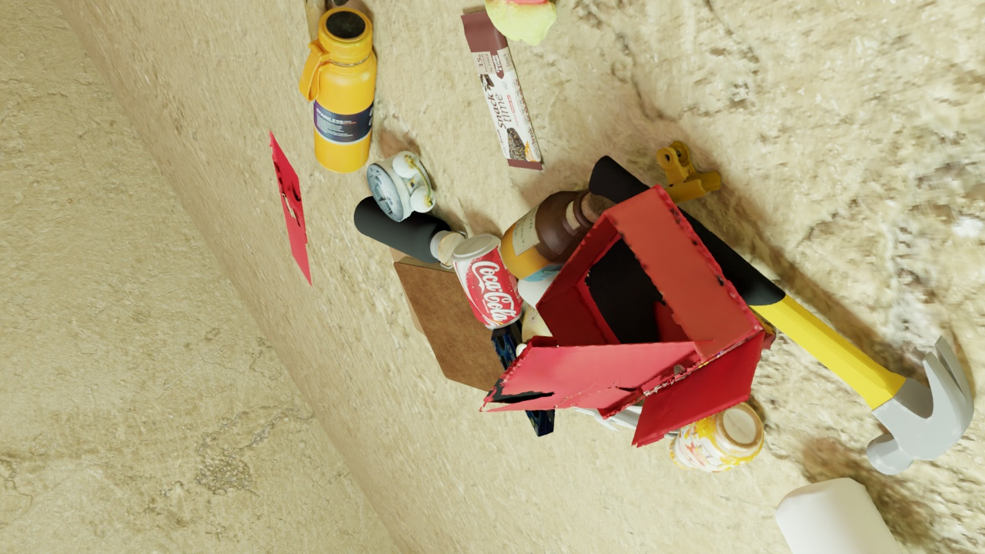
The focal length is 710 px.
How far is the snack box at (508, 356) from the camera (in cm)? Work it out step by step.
Edge pixels: (505, 327), (544, 436)
Actual span across the view ≈ 14.8 cm
Span in pixels = √((544 - 505)² + (436 - 327)²) = 116 px
Distance from the camera = focal length · actual span / span in pixels = 710 · 14.8 / 116 = 90.6 cm
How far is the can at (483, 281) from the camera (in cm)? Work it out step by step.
Edge pixels: (470, 237), (506, 326)
Actual span across the view ≈ 11.7 cm
Span in pixels = √((506 - 470)² + (326 - 237)²) = 96 px
Distance from the camera = focal length · actual span / span in pixels = 710 · 11.7 / 96 = 86.5 cm
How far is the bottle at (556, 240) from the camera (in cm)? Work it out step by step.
Edge pixels: (587, 189), (515, 277)
Actual span across the view ≈ 10.9 cm
Span in pixels = √((587 - 515)² + (277 - 189)²) = 114 px
Distance from the camera = focal length · actual span / span in pixels = 710 · 10.9 / 114 = 67.9 cm
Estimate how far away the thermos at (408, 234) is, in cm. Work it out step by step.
Edge pixels: (363, 199), (450, 229)
Actual span across the view ≈ 12.6 cm
Span in pixels = √((450 - 363)² + (229 - 199)²) = 92 px
Distance from the camera = focal length · actual span / span in pixels = 710 · 12.6 / 92 = 97.2 cm
